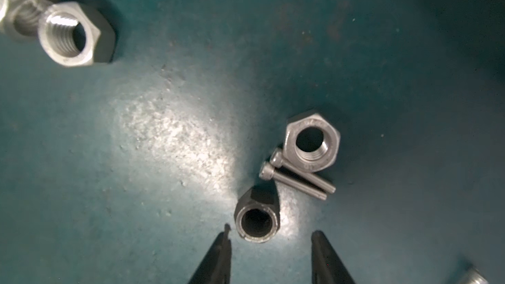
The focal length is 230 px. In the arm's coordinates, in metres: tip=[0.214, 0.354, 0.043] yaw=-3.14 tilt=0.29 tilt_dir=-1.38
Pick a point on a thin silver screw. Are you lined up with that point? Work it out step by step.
Thin silver screw: at (475, 281)
Where the gripper would land: (268, 216)
Error right in the image ≈ 0.115 m
Error up in the image ≈ -0.043 m
Image right, in the arm's axes = (cos(yaw), sin(yaw)) = (cos(-3.14), sin(-3.14)) = (-1.000, -0.002)
Image up, in the arm's axes = (-sin(yaw), cos(yaw)) = (0.002, -1.000)
Move = error right × image right + error up × image up = 0.115 × (-1.000, -0.002) + (-0.043) × (0.002, -1.000) = (-0.115, 0.043) m
New position = tip + move = (0.214, 0.354) + (-0.115, 0.043) = (0.099, 0.397) m
Distance to move = √((-0.115)² + 0.043²) = 0.123 m
Lined up (within 0.02 m)? 0.123 ≥ 0.02, so no
